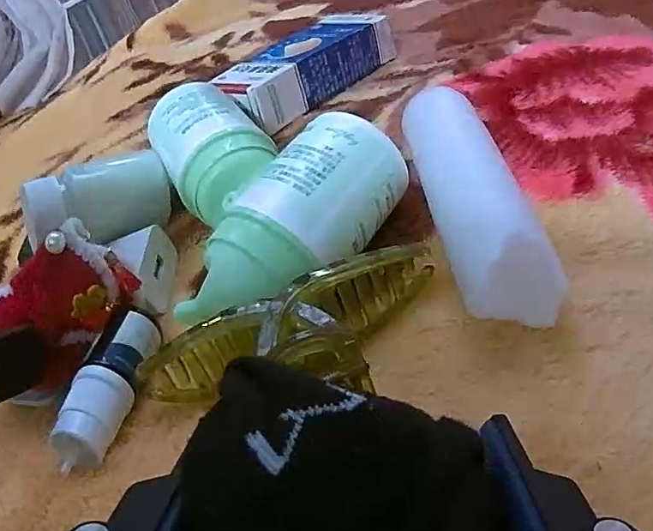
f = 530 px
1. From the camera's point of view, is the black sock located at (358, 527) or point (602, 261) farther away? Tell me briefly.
point (602, 261)
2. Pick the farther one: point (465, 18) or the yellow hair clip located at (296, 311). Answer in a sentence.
Point (465, 18) is more distant.
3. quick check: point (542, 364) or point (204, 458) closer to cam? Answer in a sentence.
The nearer one is point (204, 458).
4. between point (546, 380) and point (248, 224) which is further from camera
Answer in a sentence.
My answer is point (248, 224).
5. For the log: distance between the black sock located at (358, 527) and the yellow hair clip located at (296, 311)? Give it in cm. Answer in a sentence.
It comes to 7.4 centimeters.
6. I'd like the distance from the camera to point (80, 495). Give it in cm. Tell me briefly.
13.9 centimeters, roughly.
